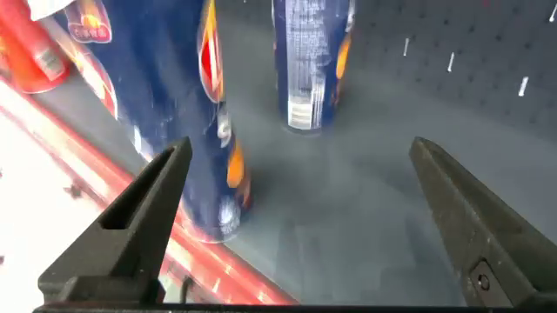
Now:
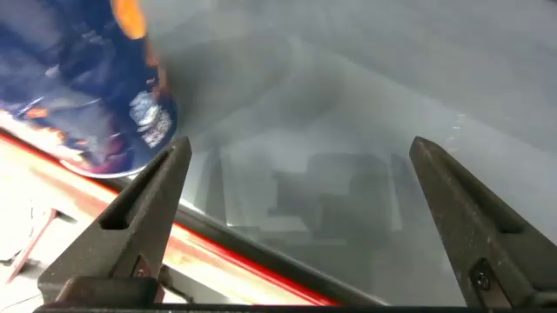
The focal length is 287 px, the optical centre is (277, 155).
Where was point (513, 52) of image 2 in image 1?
[528, 179]
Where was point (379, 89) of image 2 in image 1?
[401, 201]
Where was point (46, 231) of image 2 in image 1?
hidden
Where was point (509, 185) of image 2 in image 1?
hidden
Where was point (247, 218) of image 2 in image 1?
[294, 284]
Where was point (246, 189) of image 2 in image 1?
[296, 263]
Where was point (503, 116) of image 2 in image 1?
hidden
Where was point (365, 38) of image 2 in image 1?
[394, 163]
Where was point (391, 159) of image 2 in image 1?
[406, 257]
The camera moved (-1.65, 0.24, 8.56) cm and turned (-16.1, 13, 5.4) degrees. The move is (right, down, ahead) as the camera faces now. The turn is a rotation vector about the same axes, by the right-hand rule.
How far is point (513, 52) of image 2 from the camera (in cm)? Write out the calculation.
In image 1: (528, 179)
Lens distortion: small
With the camera's turn undone = (528, 179) rotated by (16.1, -13, -5.4) degrees = (433, 82)
Disparity in x = 433 - 513 = -80 px
Pixels from centre = 433 - 277 = 156 px
Depth = (focal length * move right - pixels from centre * move ahead) / disparity = (287 * (-1.65) - 156 * 8.56) / (-80) = (-473.55 - 1335.36) / (-80) = -1808.91 / (-80) = 22.6 cm
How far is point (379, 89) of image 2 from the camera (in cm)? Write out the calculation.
In image 1: (401, 201)
Lens distortion: small
With the camera's turn undone = (401, 201) rotated by (16.1, -13, -5.4) degrees = (329, 111)
Disparity in x = 329 - 379 = -50 px
Pixels from centre = 329 - 277 = 52 px
Depth = (focal length * move right - pixels from centre * move ahead) / disparity = (287 * (-1.65) - 52 * 8.56) / (-50) = (-473.55 - 445.12) / (-50) = -918.67 / (-50) = 18.4 cm
